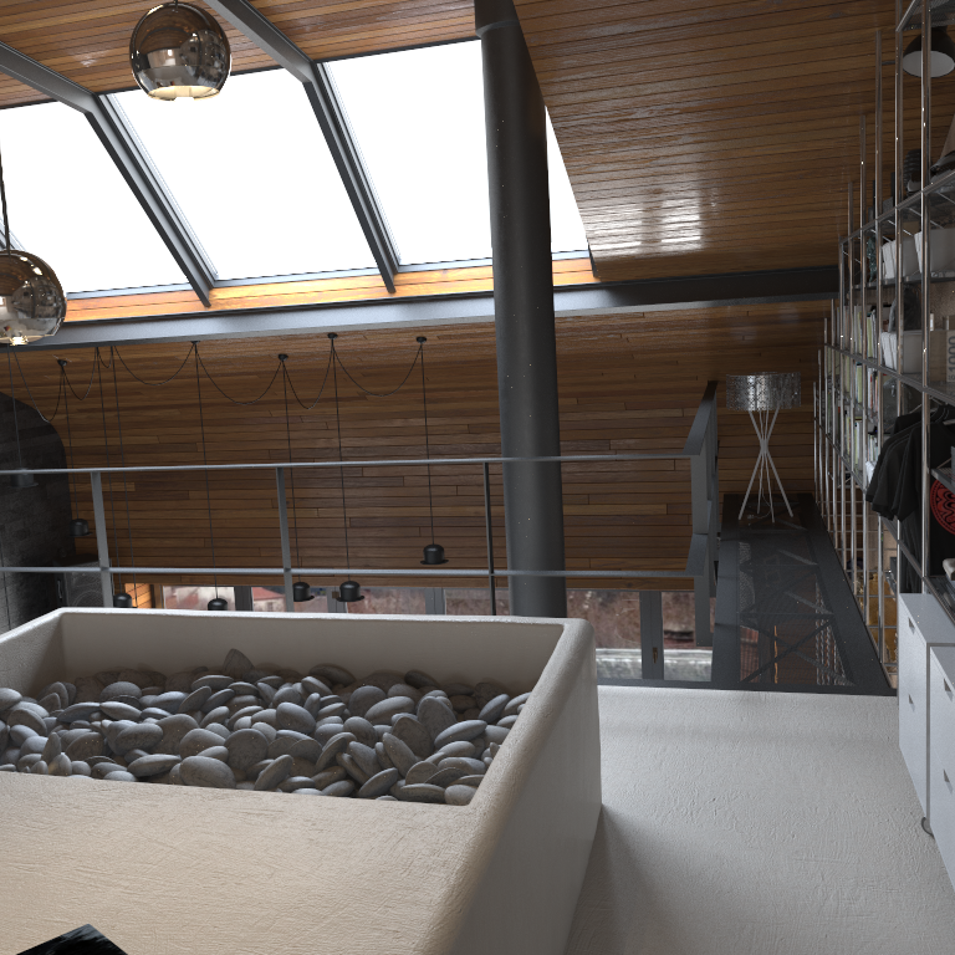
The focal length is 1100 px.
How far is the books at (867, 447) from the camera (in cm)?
546.5
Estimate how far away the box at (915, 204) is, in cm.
439.7
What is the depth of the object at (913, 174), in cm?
437.2
